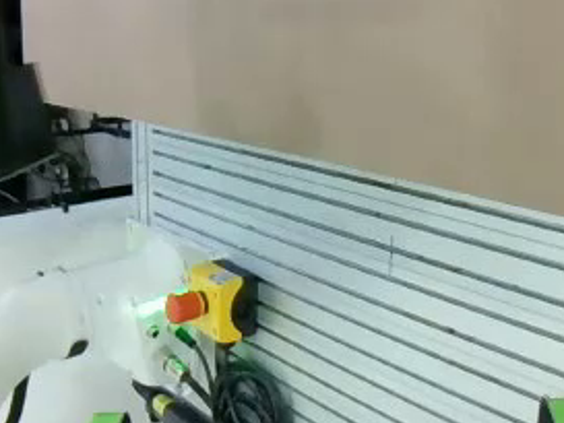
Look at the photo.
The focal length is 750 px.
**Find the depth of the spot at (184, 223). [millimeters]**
1016mm.

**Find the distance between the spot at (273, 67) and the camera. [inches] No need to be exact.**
23in.

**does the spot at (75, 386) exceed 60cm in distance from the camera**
Yes.

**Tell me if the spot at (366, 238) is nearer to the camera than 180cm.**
Yes.

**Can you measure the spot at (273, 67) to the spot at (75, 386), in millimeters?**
957mm.

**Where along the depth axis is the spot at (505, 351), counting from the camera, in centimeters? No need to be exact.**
62cm.

